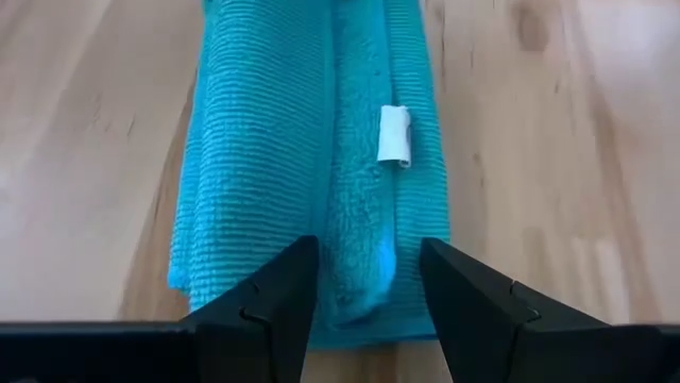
Estimate how much forward motion is left before the fingertips draw level with the small white tag. Report lengths in inches. Number only.
Answer:
0.6
in gripper-cam coordinates, is the small white tag an up move or a down move?
Answer:
up
To get my fingers lined up with the small white tag, which way and how far do I move sideways in inches? Number only. Positive means left.
Answer:
-0.3
